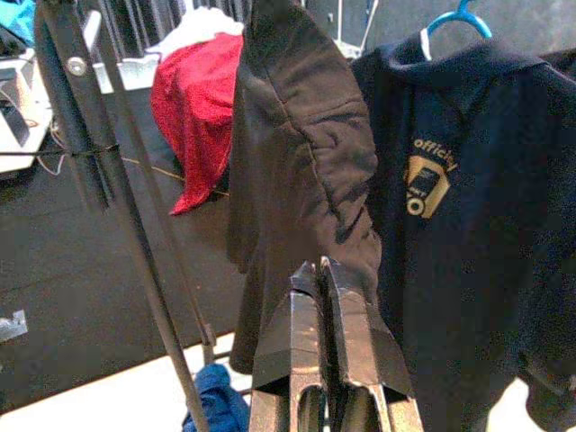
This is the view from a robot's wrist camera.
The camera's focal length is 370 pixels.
Locate a black garment with one point.
=> column 301, row 171
Is a navy shirt visible? Reply YES or NO.
=> YES
